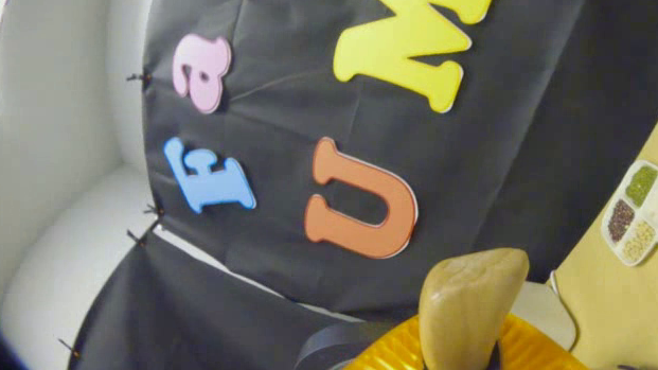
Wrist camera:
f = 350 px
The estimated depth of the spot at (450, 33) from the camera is five hundred sixty-seven millimetres.
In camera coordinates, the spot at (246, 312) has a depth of one thousand seventy-eight millimetres.
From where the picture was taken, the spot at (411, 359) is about ninety-three millimetres away.
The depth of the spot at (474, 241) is seven hundred twenty-five millimetres.
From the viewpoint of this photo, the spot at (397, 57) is six hundred thirty-six millimetres away.
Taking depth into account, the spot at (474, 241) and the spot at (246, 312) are eight hundred three millimetres apart.
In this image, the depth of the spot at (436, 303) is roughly eighty-two millimetres.
